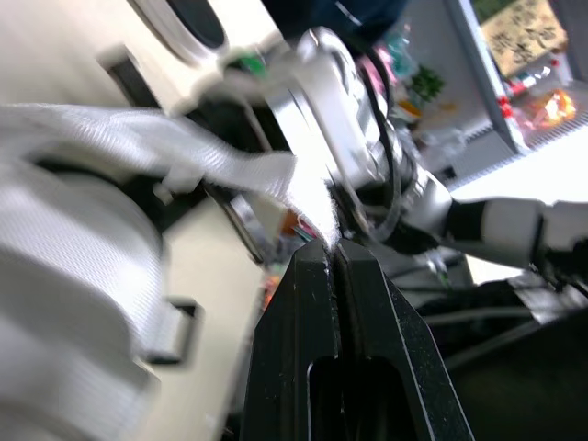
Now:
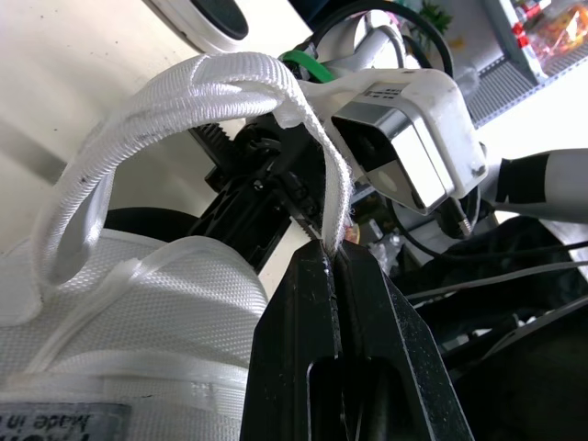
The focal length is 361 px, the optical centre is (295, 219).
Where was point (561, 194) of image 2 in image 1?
[498, 236]
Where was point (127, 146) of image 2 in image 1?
moved
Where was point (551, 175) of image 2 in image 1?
[491, 218]
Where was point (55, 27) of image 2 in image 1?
out of view
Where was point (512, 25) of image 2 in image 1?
[498, 96]
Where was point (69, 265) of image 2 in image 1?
out of view
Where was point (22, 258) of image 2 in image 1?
out of view
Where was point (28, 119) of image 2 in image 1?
out of view
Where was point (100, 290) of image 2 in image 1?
out of view
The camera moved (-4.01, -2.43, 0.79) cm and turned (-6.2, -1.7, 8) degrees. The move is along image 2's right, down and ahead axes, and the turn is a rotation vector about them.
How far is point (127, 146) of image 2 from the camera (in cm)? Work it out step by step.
Match in image 1: it moved, so can't triangulate
Depth by eye ≈ 6.7 cm
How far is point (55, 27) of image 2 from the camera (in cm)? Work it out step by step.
Match in image 1: out of view, so can't triangulate
Depth by eye ≈ 19.4 cm
